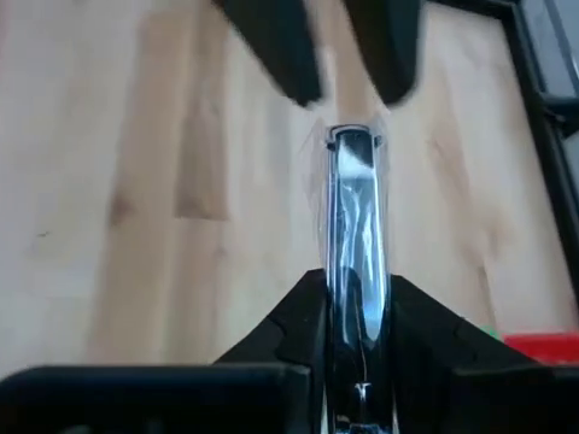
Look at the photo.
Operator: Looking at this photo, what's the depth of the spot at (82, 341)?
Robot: 25.0 centimetres
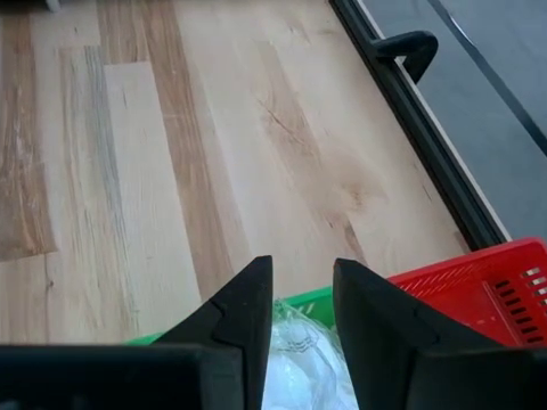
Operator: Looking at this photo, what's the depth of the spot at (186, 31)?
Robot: 39.6 centimetres
